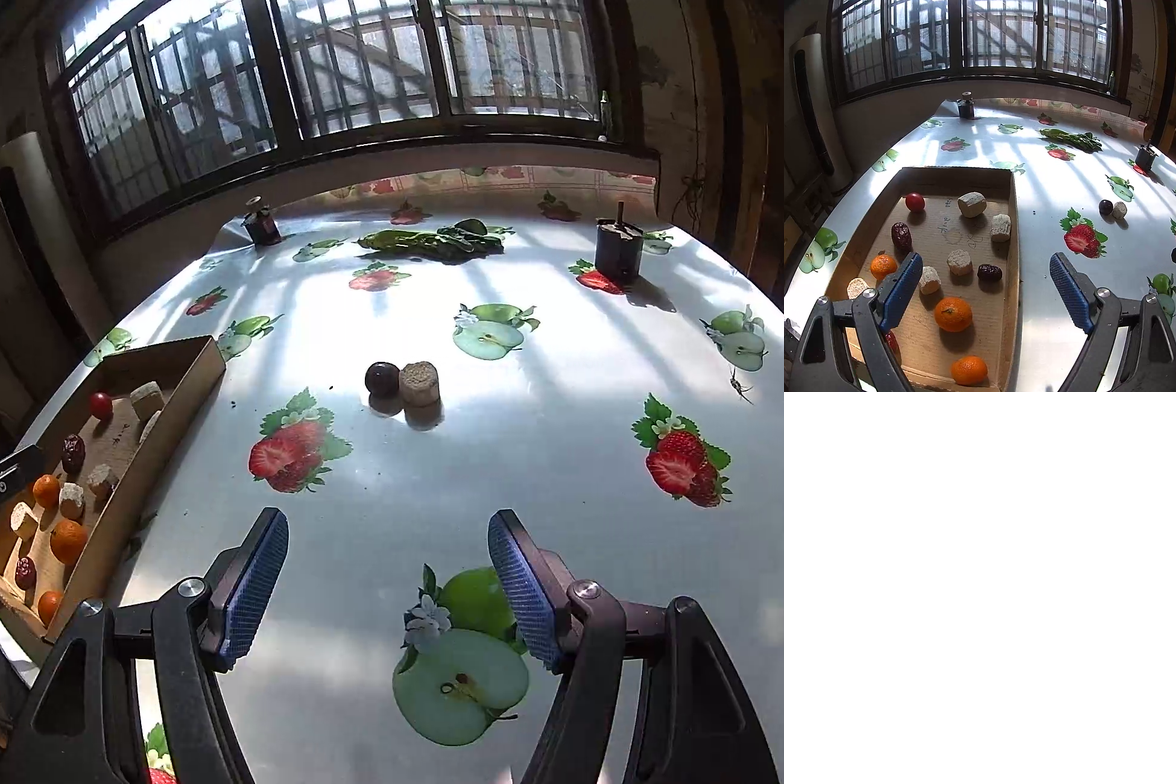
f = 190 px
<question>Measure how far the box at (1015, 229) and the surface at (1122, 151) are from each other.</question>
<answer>Somewhere around 0.517 m.</answer>
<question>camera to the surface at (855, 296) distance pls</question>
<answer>About 0.151 m from the camera.</answer>
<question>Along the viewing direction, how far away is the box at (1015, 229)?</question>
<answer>It's 0.214 m away.</answer>
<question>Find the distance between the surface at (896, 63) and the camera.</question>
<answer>I'd say 1.227 m.</answer>
